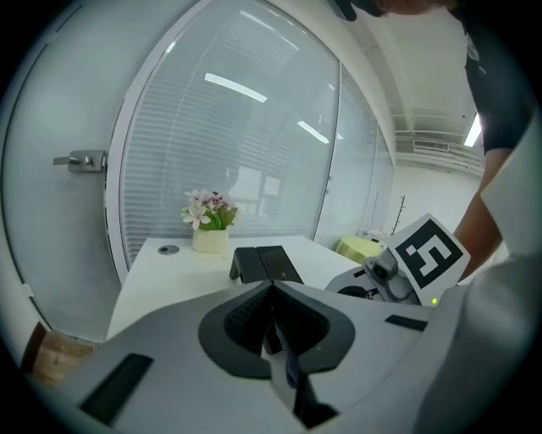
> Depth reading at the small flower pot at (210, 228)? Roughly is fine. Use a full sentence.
The depth of the small flower pot at (210, 228) is 0.38 meters.
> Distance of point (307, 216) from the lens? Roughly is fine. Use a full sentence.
Point (307, 216) sits 0.83 meters from the camera.
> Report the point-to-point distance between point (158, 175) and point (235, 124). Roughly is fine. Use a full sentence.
In the real scene, point (158, 175) and point (235, 124) are separated by 0.36 meters, point to point.
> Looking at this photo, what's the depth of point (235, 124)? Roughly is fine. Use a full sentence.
Point (235, 124) has a depth from the camera of 0.45 meters.
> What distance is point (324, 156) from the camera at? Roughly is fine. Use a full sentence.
From the viewpoint of this photo, point (324, 156) is 0.77 meters away.
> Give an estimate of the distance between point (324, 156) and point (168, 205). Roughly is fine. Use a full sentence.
The real-world distance between point (324, 156) and point (168, 205) is approximately 0.90 meters.
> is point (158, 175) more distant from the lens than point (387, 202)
No.
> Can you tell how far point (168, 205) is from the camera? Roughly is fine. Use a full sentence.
In this image, the depth of point (168, 205) is roughly 0.40 meters.
